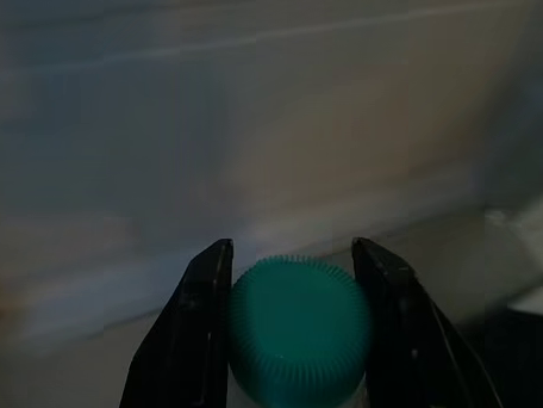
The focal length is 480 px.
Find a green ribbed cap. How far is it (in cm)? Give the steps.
Location: (299, 314)
Edge pixels: (230, 338), (369, 338)
Size in pixels = 369 − 230 = 139 px
Actual size ≈ 2.5 cm
Depth = focal length × actual size ÷ size in pixels = 480 × 2.5 ÷ 139 = 8.6 cm
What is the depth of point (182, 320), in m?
0.084
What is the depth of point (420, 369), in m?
0.071
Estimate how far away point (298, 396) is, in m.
0.078
